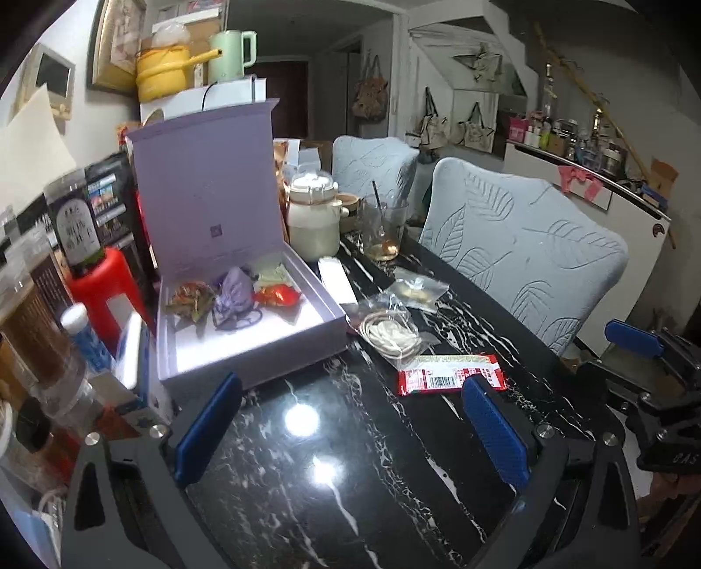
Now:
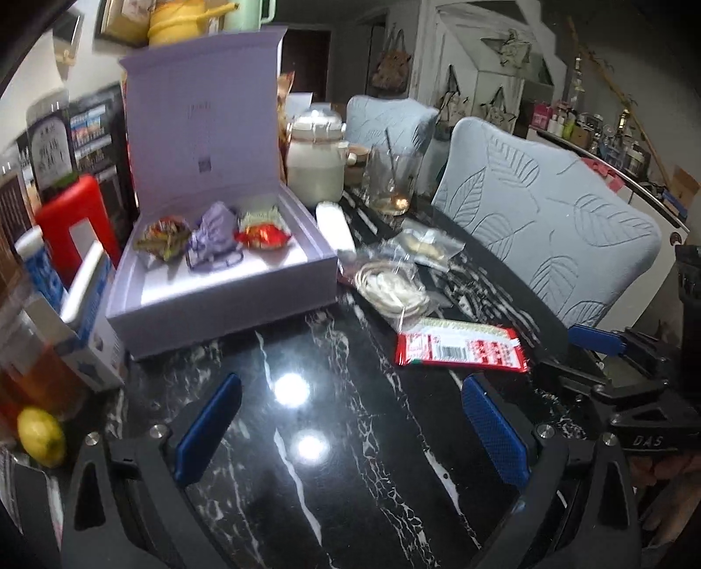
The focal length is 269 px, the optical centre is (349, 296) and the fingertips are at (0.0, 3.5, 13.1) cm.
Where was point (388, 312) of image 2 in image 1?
[389, 355]
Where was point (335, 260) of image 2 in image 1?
[344, 317]
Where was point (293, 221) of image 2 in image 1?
[301, 278]
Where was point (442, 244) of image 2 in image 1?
[429, 288]
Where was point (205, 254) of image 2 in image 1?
[229, 314]
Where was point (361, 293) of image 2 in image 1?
[366, 340]
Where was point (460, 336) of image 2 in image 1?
[448, 367]
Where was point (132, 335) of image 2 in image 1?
[182, 392]
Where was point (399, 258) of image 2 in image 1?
[394, 305]
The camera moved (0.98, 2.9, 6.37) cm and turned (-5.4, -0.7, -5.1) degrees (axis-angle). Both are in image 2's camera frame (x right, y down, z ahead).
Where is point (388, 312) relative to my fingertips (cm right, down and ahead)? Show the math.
Match in image 1: (389, 355)
Lens distortion: too large to triangulate
Estimated depth ≈ 25.0 cm
Right of the camera = (x - centre x) · depth / focal length = (388 - 349) · 25.0 / 269 = 3.6 cm
Down from the camera = (y - centre y) · depth / focal length = (312 - 296) · 25.0 / 269 = 1.5 cm
Offset = (right, down, depth) - fingertips = (3.6, 1.5, 25.0) - (0.0, 3.5, 13.1) = (3.6, -2.0, 11.9) cm
Between the fingers? no
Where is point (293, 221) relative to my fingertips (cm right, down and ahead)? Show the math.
Match in image 1: (301, 278)
Lens distortion: too large to triangulate
Estimated depth ≈ 34.2 cm
Right of the camera ≈ -7.4 cm
Down from the camera ≈ -9.9 cm
Offset = (right, down, depth) - fingertips = (-7.4, -9.9, 34.2) - (0.0, 3.5, 13.1) = (-7.4, -13.4, 21.1) cm
Between the fingers? no
